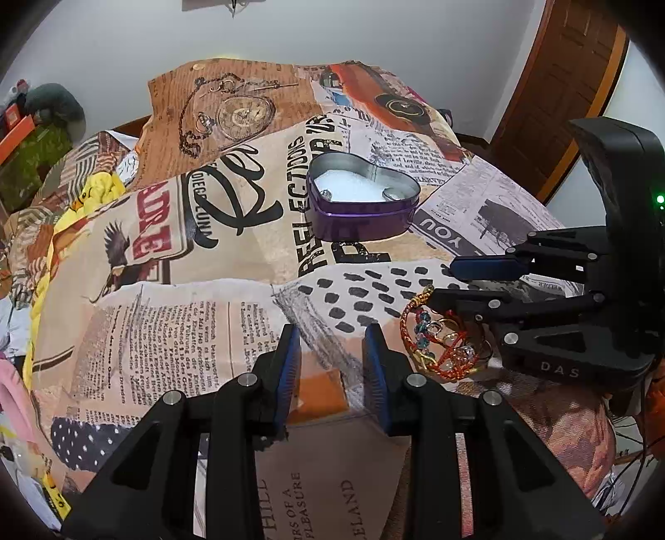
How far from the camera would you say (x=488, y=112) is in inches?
61.83

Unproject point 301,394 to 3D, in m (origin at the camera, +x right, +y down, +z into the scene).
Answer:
(-0.017, 0.068, 0.124)

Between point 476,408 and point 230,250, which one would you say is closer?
point 476,408

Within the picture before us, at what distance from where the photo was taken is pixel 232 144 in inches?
16.88

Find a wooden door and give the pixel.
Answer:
[565, 83]

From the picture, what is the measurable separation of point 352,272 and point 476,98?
84.43 inches

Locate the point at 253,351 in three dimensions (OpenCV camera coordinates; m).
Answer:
(-0.045, 0.048, 0.136)

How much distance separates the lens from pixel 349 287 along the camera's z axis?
0.163 metres

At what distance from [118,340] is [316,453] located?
14.0cm

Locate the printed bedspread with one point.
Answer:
(175, 299)

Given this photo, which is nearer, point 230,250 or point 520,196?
point 230,250

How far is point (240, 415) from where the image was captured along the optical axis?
2.38 inches

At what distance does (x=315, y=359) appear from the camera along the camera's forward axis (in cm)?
13.4

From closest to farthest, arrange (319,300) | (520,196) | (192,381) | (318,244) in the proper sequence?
(192,381) → (319,300) → (318,244) → (520,196)

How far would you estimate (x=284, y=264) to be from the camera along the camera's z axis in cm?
19.0

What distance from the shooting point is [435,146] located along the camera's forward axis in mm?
336

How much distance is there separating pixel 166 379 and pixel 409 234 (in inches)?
8.47

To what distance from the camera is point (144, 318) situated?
0.431 ft

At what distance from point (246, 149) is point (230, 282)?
21.5 centimetres
